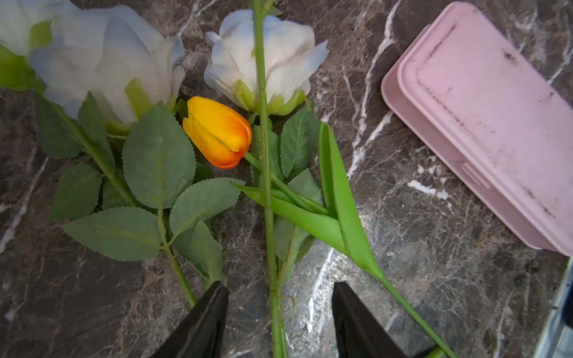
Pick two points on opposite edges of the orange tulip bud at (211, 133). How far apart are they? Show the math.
Actual span ≈ 3.1 cm
Edge pixels: (200, 150), (230, 108)
Span in the image = √((230 − 200)² + (150 − 108)²) = 52 px
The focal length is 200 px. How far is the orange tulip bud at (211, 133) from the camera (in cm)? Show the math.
Distance from the camera = focal length × actual span / span in the image = 200 × 3.1 / 52 = 11.9 cm
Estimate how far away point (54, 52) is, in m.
0.097
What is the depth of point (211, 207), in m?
0.135
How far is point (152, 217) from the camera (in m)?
0.127
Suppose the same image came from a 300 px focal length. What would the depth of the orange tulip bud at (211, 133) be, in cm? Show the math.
Distance from the camera = focal length × actual span / span in the image = 300 × 3.1 / 52 = 17.9 cm
